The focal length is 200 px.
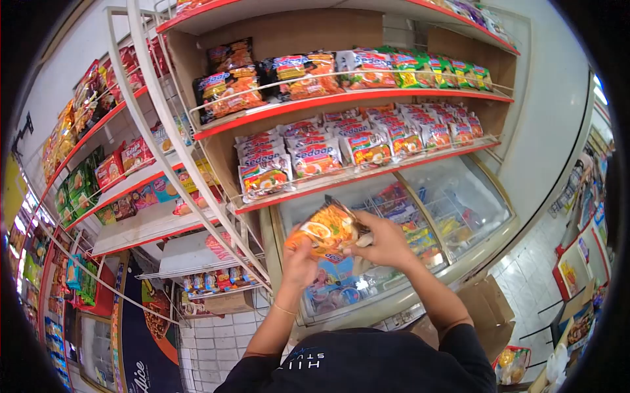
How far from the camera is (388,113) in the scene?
676 mm

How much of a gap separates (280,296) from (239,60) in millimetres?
611

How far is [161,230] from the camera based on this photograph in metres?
0.674

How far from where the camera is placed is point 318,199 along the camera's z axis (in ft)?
3.019

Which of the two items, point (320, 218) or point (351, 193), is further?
point (351, 193)

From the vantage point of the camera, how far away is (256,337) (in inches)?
12.67

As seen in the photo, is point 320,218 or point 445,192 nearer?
point 320,218

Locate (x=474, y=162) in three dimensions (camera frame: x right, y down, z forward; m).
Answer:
(0.902, -0.219, 0.838)

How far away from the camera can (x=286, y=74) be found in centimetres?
34.5

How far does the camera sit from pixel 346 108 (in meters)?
0.679

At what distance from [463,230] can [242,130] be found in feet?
3.596

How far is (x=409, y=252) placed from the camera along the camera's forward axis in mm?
287

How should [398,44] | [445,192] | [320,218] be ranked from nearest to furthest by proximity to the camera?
1. [320,218]
2. [398,44]
3. [445,192]

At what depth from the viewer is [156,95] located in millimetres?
214

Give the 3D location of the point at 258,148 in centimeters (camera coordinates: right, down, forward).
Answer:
(-17.0, -16.8, 60.5)

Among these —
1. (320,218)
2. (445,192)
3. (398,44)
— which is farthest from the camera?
(445,192)

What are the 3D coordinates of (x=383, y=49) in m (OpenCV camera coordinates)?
(0.244, -0.523, 0.514)

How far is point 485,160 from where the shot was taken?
0.779 meters

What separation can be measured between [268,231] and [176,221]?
0.405m

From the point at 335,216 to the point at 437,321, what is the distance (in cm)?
29.3

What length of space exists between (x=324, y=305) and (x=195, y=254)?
69.1 centimetres

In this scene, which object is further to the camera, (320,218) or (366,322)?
(366,322)

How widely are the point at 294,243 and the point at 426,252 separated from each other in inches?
28.10
